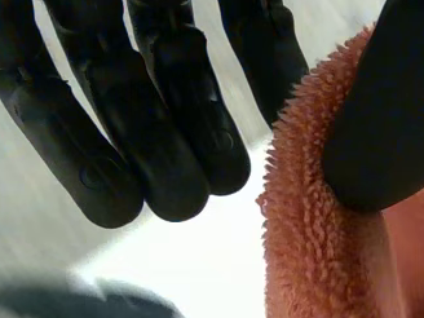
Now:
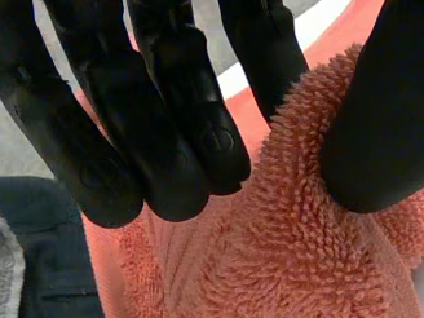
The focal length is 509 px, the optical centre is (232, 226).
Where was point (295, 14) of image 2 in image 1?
hidden
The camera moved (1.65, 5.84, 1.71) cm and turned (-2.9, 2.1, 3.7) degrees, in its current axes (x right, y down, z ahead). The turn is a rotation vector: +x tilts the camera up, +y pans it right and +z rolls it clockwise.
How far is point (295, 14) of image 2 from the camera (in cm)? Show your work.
Same point in image 1: hidden, so can't triangulate
Depth by eye ≈ 66.3 cm
